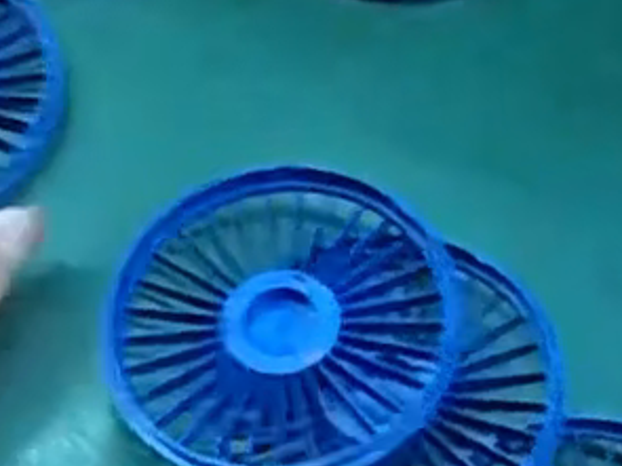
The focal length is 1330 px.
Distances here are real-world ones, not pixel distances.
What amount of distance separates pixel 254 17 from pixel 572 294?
0.416ft

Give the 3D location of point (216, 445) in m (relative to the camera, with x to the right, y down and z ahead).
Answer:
(-0.023, 0.052, 0.323)

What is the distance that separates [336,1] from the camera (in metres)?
0.403

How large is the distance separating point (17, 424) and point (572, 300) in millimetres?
150

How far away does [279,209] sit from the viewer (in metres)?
0.355

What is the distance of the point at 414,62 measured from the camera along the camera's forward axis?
1.292ft

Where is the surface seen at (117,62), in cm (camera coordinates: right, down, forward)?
(-5.7, -5.0, 39.0)

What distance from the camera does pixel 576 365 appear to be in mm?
347

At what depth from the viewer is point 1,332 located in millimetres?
346

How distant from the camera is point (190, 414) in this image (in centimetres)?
32.5

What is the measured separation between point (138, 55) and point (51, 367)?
0.330ft

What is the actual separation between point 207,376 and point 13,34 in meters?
0.127

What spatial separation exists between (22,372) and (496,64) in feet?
0.537

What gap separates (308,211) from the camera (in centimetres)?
35.4

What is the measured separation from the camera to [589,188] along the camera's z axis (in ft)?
1.252

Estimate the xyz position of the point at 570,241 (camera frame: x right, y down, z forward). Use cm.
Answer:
(7.2, 0.2, 37.1)

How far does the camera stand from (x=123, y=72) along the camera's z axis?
38.8cm
